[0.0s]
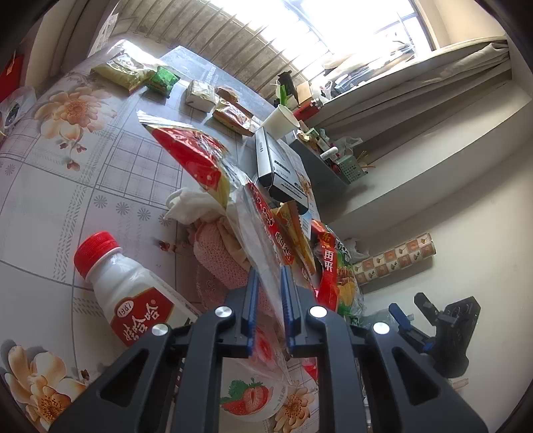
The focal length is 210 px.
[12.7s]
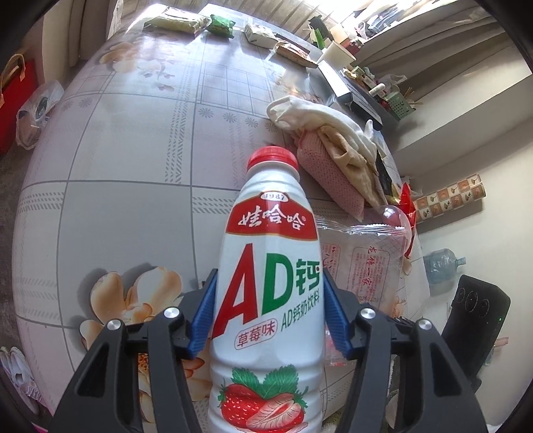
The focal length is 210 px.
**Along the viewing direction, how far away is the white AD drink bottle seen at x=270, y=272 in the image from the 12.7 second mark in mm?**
88 mm.

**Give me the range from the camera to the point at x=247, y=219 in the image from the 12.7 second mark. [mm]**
102 mm.

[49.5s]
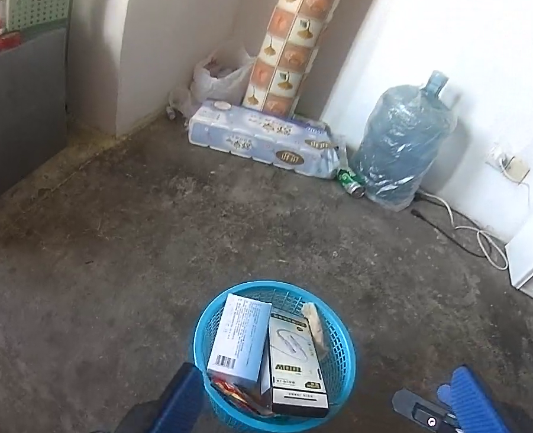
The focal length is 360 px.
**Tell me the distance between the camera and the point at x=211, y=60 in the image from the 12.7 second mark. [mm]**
207 mm.

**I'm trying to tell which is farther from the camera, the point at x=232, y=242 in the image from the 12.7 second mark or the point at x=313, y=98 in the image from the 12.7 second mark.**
The point at x=313, y=98 in the image from the 12.7 second mark.

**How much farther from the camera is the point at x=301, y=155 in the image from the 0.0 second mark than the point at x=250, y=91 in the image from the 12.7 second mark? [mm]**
778 mm.

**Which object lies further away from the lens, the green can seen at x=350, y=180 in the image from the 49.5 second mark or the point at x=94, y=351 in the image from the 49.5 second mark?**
The green can seen at x=350, y=180 in the image from the 49.5 second mark.

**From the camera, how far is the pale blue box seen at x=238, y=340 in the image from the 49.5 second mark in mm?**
489 mm.

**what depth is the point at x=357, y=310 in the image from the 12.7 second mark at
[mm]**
76 mm.

